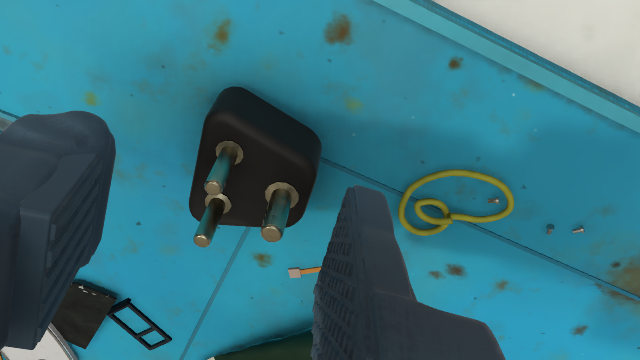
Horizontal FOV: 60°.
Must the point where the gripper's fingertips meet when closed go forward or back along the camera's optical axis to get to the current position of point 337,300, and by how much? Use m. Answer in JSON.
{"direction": "back", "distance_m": 0.038}

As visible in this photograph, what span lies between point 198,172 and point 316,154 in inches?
1.33

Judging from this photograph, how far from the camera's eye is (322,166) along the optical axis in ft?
0.577

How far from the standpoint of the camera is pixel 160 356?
236 millimetres

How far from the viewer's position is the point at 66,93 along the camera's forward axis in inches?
6.64

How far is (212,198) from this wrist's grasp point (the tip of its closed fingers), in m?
0.038

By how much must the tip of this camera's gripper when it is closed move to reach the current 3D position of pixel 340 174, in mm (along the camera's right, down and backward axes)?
(4, -17, -33)

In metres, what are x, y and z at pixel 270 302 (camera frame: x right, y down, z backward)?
(-0.019, 0.047, -0.212)

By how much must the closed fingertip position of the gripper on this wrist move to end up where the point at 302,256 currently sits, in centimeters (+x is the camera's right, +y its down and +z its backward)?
(-0.8, 1.2, -5.4)

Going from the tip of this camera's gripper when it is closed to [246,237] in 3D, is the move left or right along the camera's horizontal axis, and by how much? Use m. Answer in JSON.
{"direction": "left", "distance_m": 0.028}

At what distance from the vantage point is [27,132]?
0.365 ft

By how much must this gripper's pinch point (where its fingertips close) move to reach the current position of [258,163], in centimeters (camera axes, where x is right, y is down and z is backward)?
(-1.9, -1.9, -0.9)

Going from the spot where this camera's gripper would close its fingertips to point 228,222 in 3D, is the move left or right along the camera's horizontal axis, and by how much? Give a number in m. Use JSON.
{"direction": "left", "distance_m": 0.029}

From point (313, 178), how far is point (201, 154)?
3.2cm

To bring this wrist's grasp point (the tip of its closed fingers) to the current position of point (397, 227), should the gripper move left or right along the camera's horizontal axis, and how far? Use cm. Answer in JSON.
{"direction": "right", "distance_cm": 2.4}

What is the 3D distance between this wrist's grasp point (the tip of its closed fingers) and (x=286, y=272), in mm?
63

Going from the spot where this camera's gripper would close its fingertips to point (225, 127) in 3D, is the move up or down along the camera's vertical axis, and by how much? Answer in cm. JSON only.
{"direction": "up", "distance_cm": 2.9}

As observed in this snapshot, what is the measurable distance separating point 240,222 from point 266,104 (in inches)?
1.40

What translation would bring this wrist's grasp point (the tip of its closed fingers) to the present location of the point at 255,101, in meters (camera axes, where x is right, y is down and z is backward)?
(-0.020, -0.037, -0.014)

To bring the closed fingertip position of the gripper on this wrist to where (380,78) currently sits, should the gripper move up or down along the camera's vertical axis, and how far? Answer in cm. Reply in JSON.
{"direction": "up", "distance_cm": 4.4}
